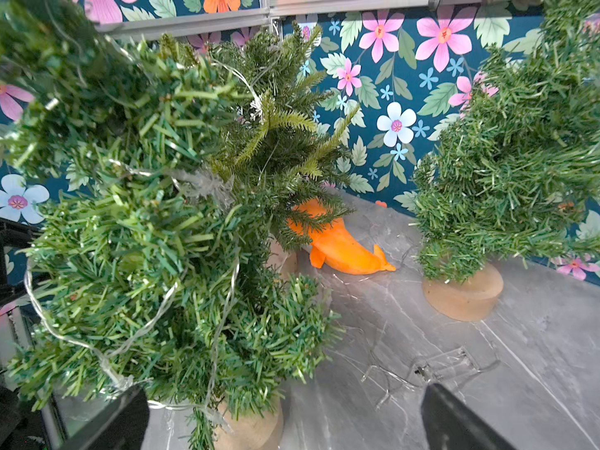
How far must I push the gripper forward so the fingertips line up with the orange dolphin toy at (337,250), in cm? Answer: 38.8 cm from the fingertips.
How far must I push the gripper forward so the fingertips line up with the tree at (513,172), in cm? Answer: 21.4 cm from the fingertips.
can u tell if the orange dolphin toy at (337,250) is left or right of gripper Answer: That's right.
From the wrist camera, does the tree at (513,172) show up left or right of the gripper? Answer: Hmm, right.
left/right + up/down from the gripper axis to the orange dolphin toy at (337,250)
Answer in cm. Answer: It's 10.7 cm to the right and 15.3 cm down.
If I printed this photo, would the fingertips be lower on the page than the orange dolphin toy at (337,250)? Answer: Yes.
